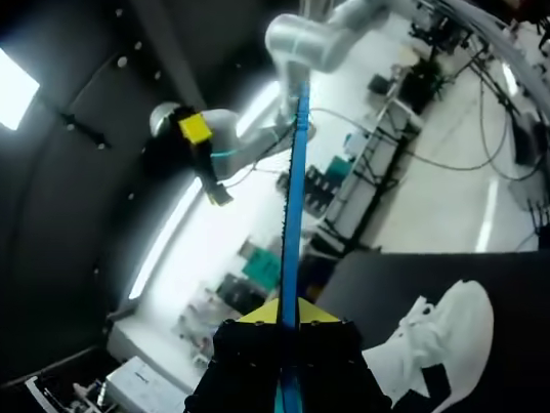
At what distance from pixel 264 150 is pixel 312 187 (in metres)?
2.38

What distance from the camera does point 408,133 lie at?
3.19m

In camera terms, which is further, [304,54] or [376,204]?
[376,204]

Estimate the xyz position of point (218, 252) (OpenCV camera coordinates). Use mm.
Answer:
(-869, 697, 3191)

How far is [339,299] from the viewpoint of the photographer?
664 millimetres

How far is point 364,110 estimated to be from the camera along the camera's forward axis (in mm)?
3448

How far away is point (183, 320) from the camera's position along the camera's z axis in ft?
9.91

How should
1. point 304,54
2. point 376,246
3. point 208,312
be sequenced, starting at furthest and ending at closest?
point 208,312 → point 376,246 → point 304,54

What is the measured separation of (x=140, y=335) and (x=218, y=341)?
397.8 cm

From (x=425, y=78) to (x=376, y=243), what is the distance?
3.14 metres

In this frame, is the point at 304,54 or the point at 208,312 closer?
the point at 304,54

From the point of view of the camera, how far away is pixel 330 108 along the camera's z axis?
11.476ft

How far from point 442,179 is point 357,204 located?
1625mm

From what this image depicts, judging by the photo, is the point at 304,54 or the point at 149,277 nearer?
the point at 304,54

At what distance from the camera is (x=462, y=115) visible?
1.67 metres

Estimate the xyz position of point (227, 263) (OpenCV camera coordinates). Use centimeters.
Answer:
(-72.0, 85.9, 314.5)

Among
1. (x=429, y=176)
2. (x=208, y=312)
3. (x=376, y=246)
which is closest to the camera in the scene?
(x=429, y=176)

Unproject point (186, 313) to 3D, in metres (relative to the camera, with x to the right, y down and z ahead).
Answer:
(-1.480, 1.720, 3.043)

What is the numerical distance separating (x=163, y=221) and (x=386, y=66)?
511.7 centimetres

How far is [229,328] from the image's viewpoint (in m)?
0.08

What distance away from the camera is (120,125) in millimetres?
1926

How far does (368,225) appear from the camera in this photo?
3.08m

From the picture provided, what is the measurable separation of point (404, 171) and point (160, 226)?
3.69m
